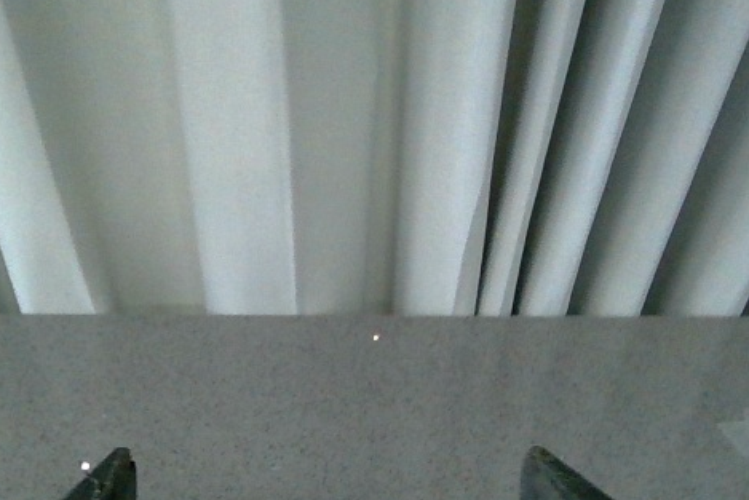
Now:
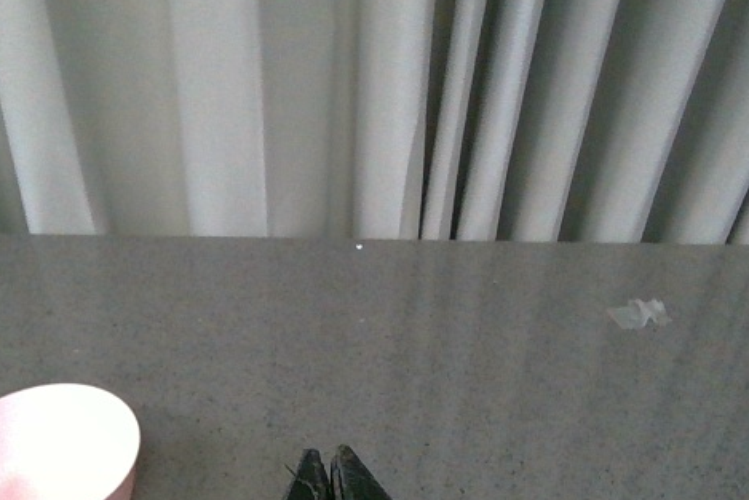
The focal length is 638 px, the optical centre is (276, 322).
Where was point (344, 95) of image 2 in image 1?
[388, 155]
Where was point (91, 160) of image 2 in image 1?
[88, 235]
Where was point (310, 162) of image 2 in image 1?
[347, 232]
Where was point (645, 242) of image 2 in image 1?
[746, 314]
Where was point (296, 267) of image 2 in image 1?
[333, 364]
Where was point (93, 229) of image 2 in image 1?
[93, 309]
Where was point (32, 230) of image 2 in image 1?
[23, 311]
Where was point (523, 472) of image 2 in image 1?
out of view
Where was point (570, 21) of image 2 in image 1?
[679, 70]
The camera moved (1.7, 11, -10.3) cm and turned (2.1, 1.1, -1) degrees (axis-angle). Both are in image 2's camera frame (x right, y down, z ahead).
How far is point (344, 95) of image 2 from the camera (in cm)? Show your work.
In image 1: (388, 155)
Lens distortion: small
With the camera's turn undone = (388, 155) rotated by (-2.1, -1.1, 1) degrees = (377, 182)
Parallax in y = 182 - 95 = 87 px
Pixels from centre = 182 - 322 = -140 px
Depth = (focal length · move down - pixels from centre · move ahead) / parallax = (638 · 11 - (-140) · (-10.3)) / 87 = (7018 - 1442) / 87 = 5576 / 87 = 64.1 cm
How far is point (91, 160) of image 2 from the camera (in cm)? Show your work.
In image 1: (88, 235)
Lens distortion: small
With the camera's turn undone = (88, 235) rotated by (-2.1, -1.1, 1) degrees = (77, 255)
Parallax in y = 255 - 160 = 95 px
Pixels from centre = 255 - 322 = -67 px
Depth = (focal length · move down - pixels from centre · move ahead) / parallax = (638 · 11 - (-67) · (-10.3)) / 95 = (7018 - 690.1) / 95 = 6327.9 / 95 = 66.6 cm
